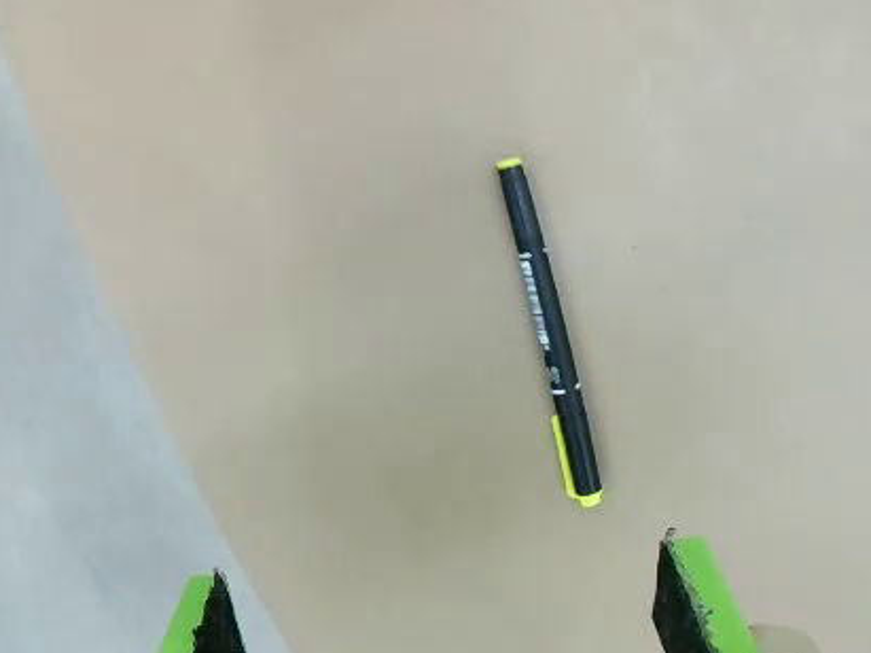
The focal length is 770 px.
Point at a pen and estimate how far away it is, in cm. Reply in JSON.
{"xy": [547, 333], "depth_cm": 27.4}
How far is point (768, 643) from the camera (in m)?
0.10
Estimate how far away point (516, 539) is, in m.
0.30
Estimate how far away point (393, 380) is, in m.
0.29
